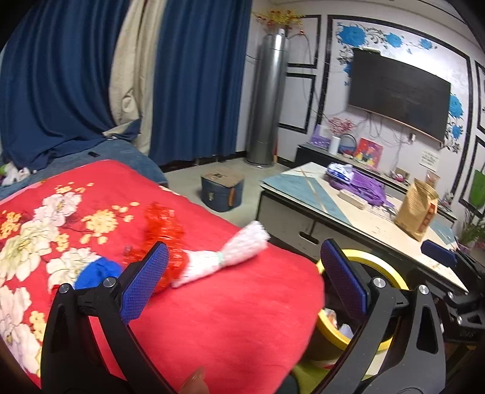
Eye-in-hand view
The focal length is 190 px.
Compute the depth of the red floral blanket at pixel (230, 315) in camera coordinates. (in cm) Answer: 17.6
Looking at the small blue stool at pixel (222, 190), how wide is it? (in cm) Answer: 32.2
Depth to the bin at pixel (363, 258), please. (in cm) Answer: 37.1
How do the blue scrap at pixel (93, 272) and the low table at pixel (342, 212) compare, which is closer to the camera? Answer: blue scrap
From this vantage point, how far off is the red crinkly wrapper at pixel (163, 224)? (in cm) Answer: 23.0
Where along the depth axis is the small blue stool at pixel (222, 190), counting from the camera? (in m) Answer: 1.315
